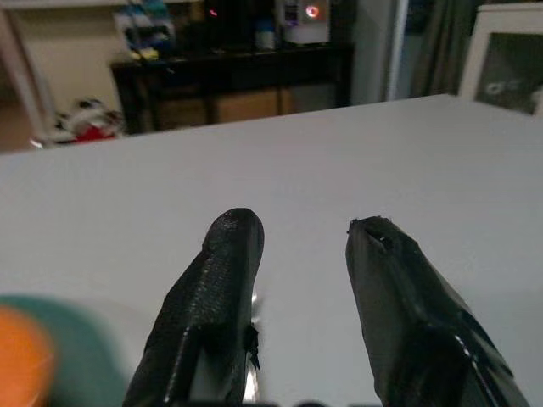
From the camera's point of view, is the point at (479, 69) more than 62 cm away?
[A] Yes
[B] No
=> [A] Yes
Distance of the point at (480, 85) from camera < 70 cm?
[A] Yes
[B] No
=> [B] No
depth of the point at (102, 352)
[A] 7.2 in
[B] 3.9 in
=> [A] 7.2 in
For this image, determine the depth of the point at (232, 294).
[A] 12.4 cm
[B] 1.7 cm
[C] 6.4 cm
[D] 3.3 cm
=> [C] 6.4 cm
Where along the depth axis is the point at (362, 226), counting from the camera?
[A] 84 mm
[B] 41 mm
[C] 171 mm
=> [A] 84 mm
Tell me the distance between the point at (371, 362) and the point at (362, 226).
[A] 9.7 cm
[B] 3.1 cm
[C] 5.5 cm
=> [B] 3.1 cm
